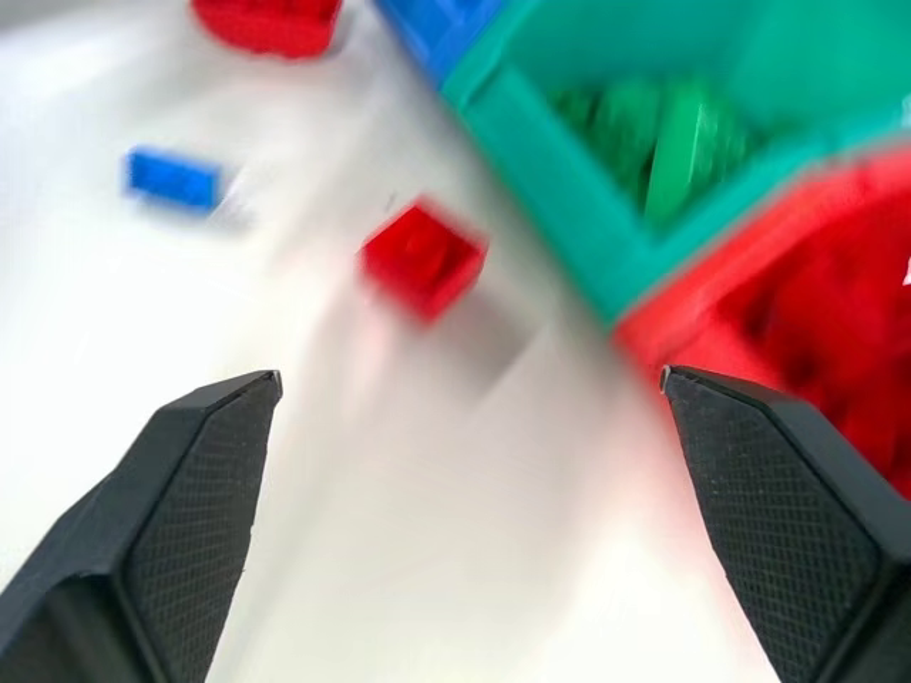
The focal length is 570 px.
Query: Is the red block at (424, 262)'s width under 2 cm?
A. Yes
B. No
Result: B.
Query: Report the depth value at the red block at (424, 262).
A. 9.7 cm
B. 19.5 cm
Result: B.
